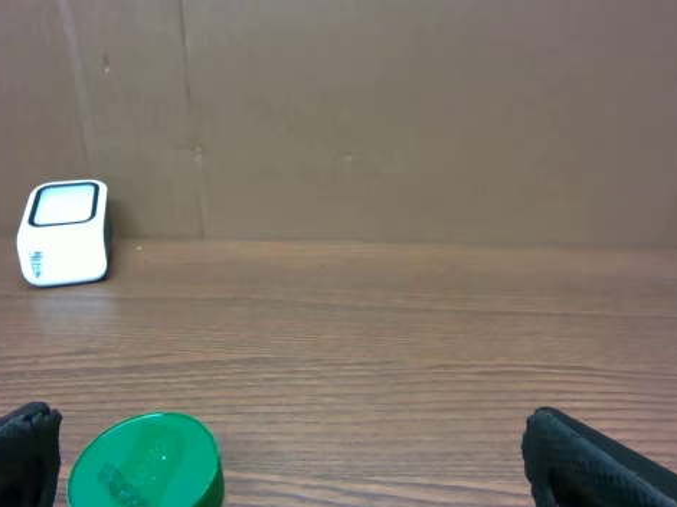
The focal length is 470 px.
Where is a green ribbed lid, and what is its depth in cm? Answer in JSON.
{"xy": [147, 470], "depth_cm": 20.7}
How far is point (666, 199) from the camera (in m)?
0.575
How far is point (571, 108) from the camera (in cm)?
53.6
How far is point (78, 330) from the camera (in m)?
0.447
